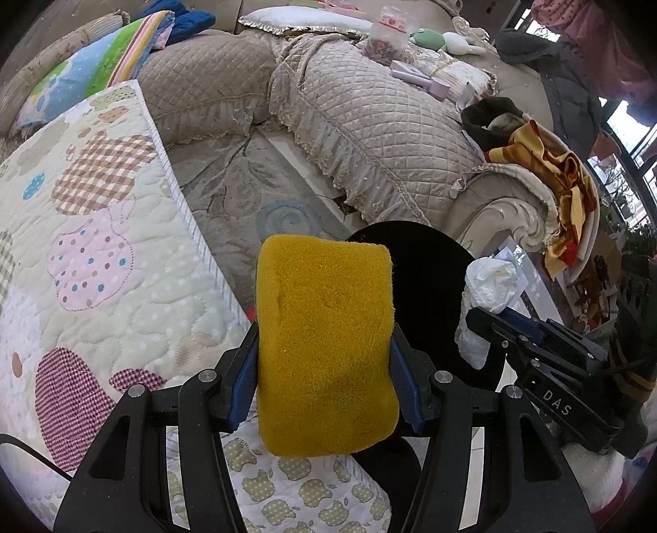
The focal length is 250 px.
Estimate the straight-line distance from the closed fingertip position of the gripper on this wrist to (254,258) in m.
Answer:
0.619

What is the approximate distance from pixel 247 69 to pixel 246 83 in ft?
0.189

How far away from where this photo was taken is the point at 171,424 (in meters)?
0.060

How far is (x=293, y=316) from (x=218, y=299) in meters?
0.078

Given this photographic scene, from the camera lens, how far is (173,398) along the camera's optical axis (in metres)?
0.065

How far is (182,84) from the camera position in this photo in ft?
1.956

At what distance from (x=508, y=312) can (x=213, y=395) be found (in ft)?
0.661

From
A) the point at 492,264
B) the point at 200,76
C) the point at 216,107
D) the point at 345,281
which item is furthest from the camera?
the point at 216,107

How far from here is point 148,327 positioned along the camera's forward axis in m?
0.126

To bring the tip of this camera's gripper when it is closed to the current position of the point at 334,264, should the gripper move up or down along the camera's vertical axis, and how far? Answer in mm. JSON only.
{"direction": "up", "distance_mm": 36}

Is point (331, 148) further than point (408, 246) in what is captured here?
Yes

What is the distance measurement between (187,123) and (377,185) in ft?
2.450

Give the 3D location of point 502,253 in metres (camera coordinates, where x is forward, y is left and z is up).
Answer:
(0.788, -0.672, 0.056)

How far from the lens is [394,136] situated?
22.25 inches

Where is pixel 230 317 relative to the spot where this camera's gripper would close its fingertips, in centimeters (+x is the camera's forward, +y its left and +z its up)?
(1.8, 5.9, 0.4)

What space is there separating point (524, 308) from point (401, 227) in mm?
1149

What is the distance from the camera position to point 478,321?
0.499ft

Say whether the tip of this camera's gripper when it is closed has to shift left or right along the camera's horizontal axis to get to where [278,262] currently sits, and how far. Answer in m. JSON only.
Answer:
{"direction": "left", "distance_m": 0.019}

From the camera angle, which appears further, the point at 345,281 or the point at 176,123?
the point at 176,123

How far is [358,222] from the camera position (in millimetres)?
851

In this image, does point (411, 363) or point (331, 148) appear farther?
point (331, 148)

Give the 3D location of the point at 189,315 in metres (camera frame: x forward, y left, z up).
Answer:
(0.139, 0.084, -0.029)

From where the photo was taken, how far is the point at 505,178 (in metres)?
0.406

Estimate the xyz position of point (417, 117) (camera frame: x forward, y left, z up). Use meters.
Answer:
(0.545, -0.242, 0.396)

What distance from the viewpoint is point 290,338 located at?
0.095m

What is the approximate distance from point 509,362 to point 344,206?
81.5cm

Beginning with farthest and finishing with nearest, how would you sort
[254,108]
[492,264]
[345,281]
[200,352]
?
[254,108]
[492,264]
[200,352]
[345,281]
